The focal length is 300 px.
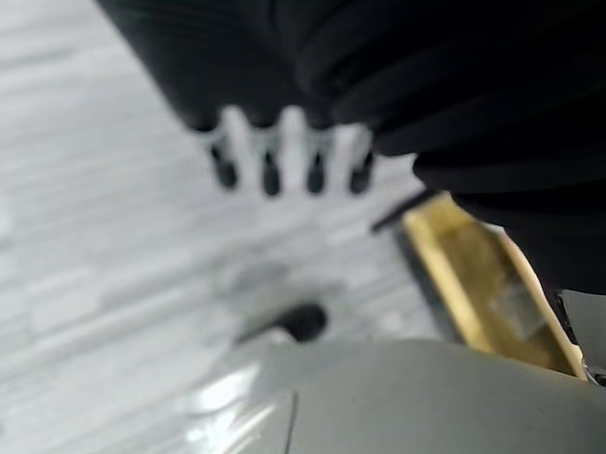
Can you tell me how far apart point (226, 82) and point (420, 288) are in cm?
64.3

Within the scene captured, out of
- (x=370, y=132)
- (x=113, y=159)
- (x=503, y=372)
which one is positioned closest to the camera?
(x=503, y=372)

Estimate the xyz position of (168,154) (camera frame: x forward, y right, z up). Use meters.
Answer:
(0.640, -0.278, 0.150)

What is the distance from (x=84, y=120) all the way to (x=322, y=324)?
627 mm

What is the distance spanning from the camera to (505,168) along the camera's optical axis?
0.086m

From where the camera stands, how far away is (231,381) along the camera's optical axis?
25.9 cm

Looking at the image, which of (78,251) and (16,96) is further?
(16,96)

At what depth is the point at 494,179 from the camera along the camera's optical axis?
0.091 meters

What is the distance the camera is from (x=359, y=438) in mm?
80

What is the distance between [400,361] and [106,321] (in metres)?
0.571

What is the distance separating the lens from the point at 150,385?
498 millimetres

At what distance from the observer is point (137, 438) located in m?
0.472

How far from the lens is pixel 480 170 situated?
0.092 metres

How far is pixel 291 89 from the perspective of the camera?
0.102m

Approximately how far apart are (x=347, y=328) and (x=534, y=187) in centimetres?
54.3

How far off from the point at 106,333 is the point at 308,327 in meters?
0.348

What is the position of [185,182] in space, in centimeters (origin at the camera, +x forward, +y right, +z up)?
(62.7, -24.1, 9.1)

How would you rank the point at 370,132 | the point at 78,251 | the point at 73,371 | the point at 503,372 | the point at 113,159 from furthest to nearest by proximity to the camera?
the point at 113,159, the point at 78,251, the point at 73,371, the point at 370,132, the point at 503,372

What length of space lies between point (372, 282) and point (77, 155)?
2.121ft

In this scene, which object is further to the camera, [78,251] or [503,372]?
[78,251]

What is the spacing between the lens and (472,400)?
81 millimetres

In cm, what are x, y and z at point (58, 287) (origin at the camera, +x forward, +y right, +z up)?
(52.7, -42.6, -10.6)

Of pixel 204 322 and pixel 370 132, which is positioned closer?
pixel 370 132
